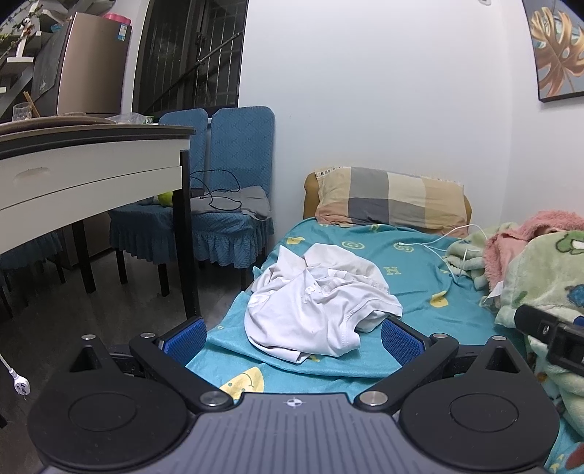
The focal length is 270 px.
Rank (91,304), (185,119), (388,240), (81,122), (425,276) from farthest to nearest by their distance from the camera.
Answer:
(185,119), (91,304), (388,240), (425,276), (81,122)

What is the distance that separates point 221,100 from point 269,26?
0.554 meters

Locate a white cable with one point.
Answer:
(447, 233)

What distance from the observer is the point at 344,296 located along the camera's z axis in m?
0.441

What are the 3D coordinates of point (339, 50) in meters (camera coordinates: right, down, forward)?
(0.237, -1.073, 1.121)

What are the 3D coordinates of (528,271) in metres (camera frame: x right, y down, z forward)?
(0.493, 0.035, 0.415)

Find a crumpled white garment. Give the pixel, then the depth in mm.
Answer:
[322, 302], 428 mm

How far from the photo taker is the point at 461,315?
1.693 ft

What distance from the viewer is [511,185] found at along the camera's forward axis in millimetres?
1097

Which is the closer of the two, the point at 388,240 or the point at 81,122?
the point at 81,122

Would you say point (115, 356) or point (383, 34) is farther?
point (383, 34)

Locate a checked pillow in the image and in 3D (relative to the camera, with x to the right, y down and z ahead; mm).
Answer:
[391,197], at (412, -244, 1094)

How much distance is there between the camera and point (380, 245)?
0.878 m

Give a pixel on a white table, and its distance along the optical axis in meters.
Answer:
(88, 171), 0.430 meters

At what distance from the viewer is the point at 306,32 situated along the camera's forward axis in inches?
43.75

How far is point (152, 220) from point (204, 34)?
133.4 cm

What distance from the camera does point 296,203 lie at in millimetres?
1458

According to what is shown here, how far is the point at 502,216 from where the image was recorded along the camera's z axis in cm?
119.9

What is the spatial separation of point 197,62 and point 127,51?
2.209 feet

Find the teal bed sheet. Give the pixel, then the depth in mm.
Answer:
(413, 276), 682 mm

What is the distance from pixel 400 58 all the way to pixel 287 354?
146.4 cm

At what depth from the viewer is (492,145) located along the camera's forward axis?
3.593 ft
